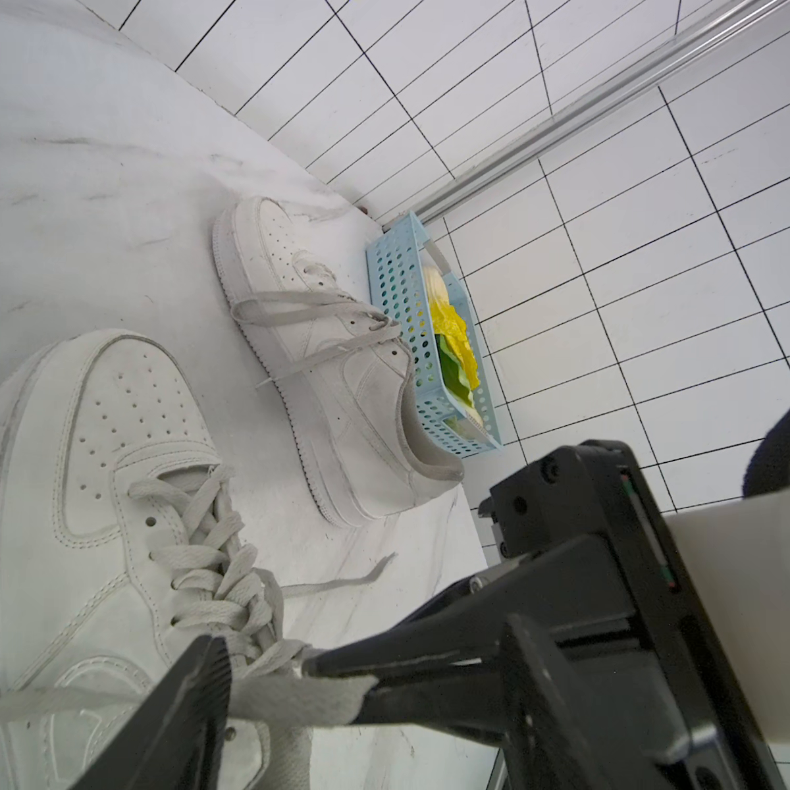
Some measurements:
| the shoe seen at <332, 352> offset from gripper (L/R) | 4 mm left |
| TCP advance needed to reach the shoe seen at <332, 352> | 242 mm |
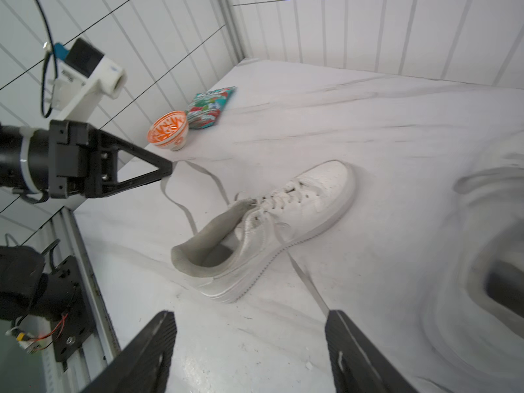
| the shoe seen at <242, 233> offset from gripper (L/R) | 11 mm left |
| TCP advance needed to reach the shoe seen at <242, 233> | 156 mm |
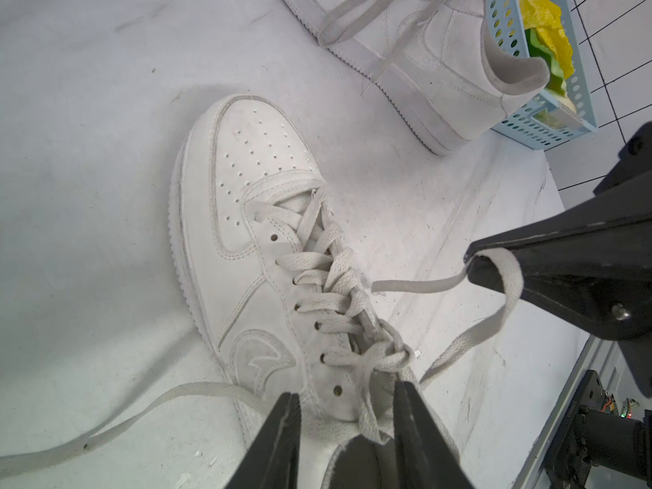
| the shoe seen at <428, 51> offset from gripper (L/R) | 86 mm right |
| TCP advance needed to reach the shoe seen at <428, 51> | 230 mm |
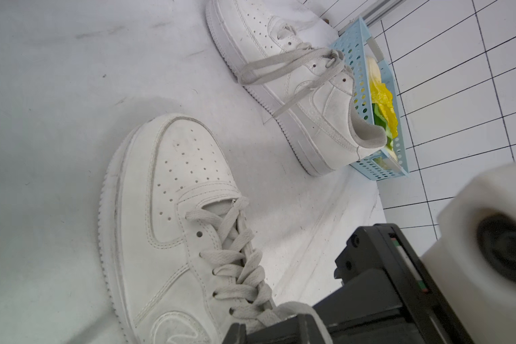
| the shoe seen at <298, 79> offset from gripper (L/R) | 48 mm right |
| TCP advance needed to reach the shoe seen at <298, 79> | 247 mm |
